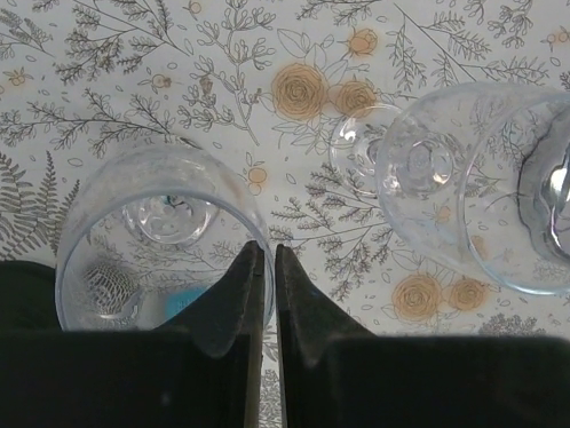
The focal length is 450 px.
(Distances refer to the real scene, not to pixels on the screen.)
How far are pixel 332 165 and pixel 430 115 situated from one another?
80mm

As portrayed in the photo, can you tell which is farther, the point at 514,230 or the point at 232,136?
the point at 514,230

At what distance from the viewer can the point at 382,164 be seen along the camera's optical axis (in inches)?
12.87

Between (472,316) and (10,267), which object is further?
(472,316)

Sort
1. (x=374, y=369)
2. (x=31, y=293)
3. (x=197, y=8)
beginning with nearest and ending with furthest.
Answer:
1. (x=374, y=369)
2. (x=197, y=8)
3. (x=31, y=293)

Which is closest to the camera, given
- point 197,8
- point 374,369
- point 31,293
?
point 374,369

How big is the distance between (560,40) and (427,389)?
1.218 ft

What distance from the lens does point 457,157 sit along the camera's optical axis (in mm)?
333

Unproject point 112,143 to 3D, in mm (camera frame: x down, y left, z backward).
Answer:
(-49, 121, -310)

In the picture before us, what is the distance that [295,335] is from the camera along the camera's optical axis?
7.4 centimetres

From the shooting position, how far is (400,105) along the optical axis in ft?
1.05

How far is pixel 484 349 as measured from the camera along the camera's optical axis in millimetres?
34

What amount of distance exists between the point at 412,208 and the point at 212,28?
193mm

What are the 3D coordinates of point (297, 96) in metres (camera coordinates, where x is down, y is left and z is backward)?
(-0.082, -0.008, -0.313)

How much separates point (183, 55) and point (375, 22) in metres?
0.14

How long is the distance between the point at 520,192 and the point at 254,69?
216 millimetres

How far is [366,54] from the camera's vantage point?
31.1 cm

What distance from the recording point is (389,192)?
0.33m

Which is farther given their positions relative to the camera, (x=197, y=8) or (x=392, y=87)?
(x=392, y=87)

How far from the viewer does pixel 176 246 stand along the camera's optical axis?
0.719ft

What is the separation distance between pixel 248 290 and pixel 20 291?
286 millimetres

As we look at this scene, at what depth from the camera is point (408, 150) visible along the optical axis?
32.8cm

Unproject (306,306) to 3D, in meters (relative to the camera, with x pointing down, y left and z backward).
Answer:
(0.018, -0.004, -0.091)
